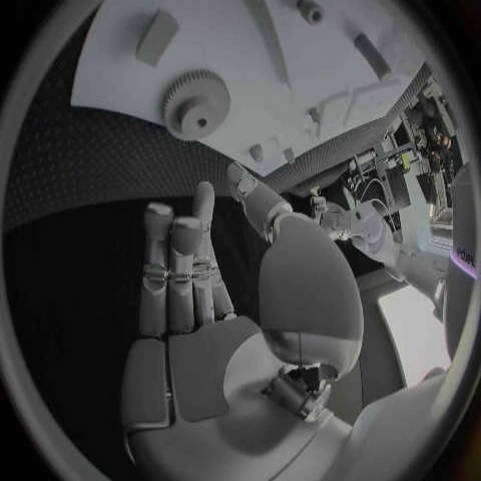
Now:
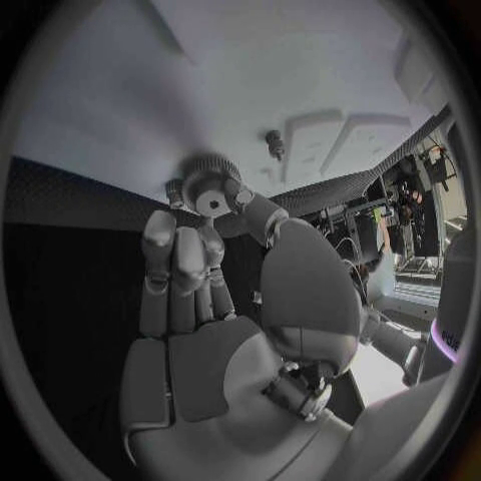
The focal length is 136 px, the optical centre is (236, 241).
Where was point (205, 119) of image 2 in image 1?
[282, 108]
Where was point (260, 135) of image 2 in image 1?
[306, 112]
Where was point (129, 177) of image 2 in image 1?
[230, 144]
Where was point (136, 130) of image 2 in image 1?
[249, 115]
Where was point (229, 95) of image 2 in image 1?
[295, 96]
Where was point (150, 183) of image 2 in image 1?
[240, 148]
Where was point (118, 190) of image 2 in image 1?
[216, 155]
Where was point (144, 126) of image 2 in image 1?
[253, 112]
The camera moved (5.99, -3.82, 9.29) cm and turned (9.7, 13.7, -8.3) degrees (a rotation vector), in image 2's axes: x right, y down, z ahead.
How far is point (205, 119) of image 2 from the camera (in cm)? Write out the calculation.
In image 1: (282, 108)
Lens distortion: too large to triangulate
Estimated depth: about 7.6 cm
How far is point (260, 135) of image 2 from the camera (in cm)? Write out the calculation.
In image 1: (306, 112)
Lens distortion: too large to triangulate
Estimated depth: about 10.0 cm
